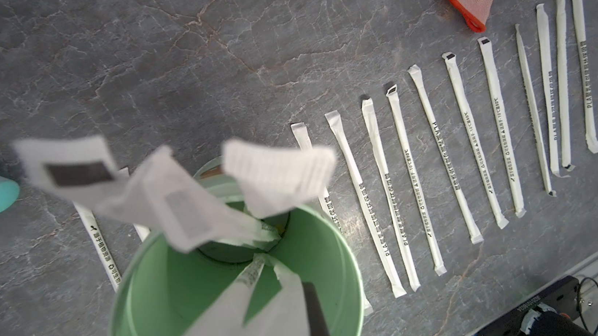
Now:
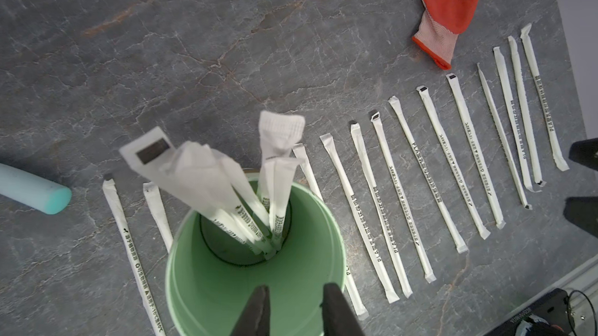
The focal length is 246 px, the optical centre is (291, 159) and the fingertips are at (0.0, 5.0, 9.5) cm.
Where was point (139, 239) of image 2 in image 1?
[111, 237]
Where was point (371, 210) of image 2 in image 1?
[380, 199]
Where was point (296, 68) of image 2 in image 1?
[297, 27]
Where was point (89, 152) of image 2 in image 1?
[39, 134]
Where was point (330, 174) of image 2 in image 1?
[336, 159]
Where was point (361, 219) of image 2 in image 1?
[370, 210]
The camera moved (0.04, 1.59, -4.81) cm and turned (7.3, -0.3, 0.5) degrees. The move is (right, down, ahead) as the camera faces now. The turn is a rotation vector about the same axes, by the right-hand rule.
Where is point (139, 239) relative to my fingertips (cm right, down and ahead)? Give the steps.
In image 1: (111, 237)
Lens distortion: small
Corrected for the turn = (111, 237) rotated by (-7.3, 0.3, -0.5) degrees = (105, 274)
Disparity in y = 274 - 239 = 35 px
Pixels from centre = 274 - 159 = 115 px
Depth = (focal length × move down - pixels from centre × move ahead) / disparity = (246 × 1.59 - 115 × (-4.81)) / 35 = (391.14 - (-553.15)) / 35 = 944.29 / 35 = 27.0 cm
Right of the camera ≈ -16.7 cm
Down from the camera ≈ 8.2 cm
From the fingertips = (right, down, depth) - fingertips = (-16.7, 8.2, 27.0) - (0.0, 5.0, 9.5) = (-16.7, 3.2, 17.5) cm
Between the fingers? no
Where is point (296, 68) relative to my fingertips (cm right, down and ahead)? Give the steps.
In image 1: (297, 27)
Lens distortion: small
Corrected for the turn = (297, 27) rotated by (-7.3, 0.3, -0.5) degrees = (297, 65)
Disparity in y = 65 - 68 = -3 px, too small to triangulate
Depth ≈ 30.9 cm
Right of the camera ≈ 0.7 cm
Down from the camera ≈ -10.7 cm
From the fingertips = (right, down, depth) - fingertips = (0.7, -10.7, 30.9) - (0.0, 5.0, 9.5) = (0.7, -15.7, 21.4) cm
Between the fingers? no
